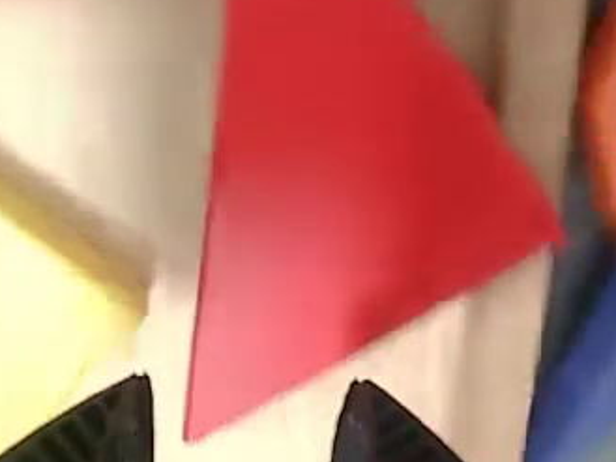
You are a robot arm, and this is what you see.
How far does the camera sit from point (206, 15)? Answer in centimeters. 11.6 cm
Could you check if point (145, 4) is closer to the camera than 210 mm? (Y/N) Y
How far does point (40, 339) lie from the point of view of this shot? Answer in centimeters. 13.4 cm
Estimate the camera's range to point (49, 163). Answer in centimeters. 12.4 cm
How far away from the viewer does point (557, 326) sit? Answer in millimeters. 149 mm
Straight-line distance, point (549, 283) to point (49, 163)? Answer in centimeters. 8.2 cm
